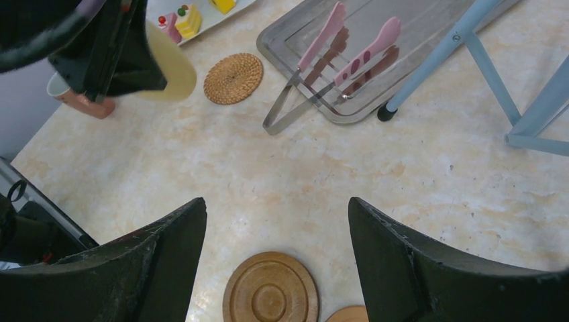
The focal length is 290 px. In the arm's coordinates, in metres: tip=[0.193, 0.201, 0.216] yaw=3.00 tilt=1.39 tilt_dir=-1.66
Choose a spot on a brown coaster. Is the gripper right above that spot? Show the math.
Brown coaster: pixel (271, 295)
Spot straight below the gripper: (334, 269)
Offset right in the image ~ -0.072 m
Offset up in the image ~ -0.025 m
Image right, in the arm's axes = (cos(yaw), sin(yaw)) = (cos(3.00), sin(3.00)) = (-0.990, 0.141)
Image up, in the arm's axes = (-sin(yaw), cos(yaw)) = (-0.141, -0.990)
Move = offset right * image right + offset up * image up = -0.072 * (-0.990, 0.141) + (-0.025) * (-0.141, -0.990) = (0.075, 0.015) m
Target = tip + move = (0.193, 0.201) + (0.075, 0.015) = (0.268, 0.216) m
Distance to move = sqrt(0.075**2 + 0.015**2) = 0.076 m
Lined up (within 0.02 m)? 0.076 >= 0.02, so no
